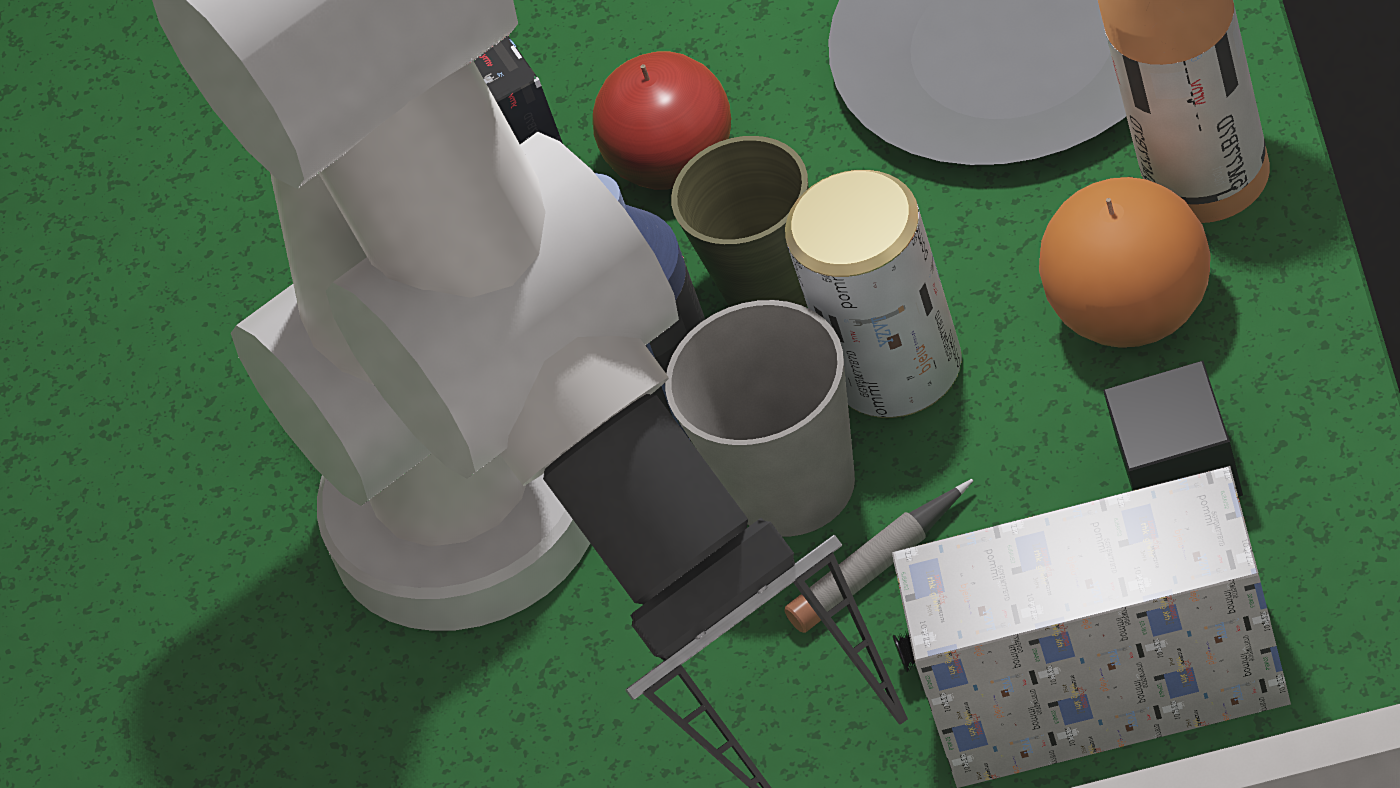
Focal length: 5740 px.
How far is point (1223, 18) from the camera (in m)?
2.792
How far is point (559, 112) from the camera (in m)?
3.032
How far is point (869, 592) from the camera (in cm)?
279.4
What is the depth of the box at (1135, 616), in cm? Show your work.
Physical span ≈ 16.1 cm
Edges: (918, 671), (1260, 585)
Span in pixels = √((1260 − 918)² + (671 − 585)²) = 353 px
Distance = focal length × physical span / span in pixels = 5740 × 16.1 / 353 = 261.8 cm
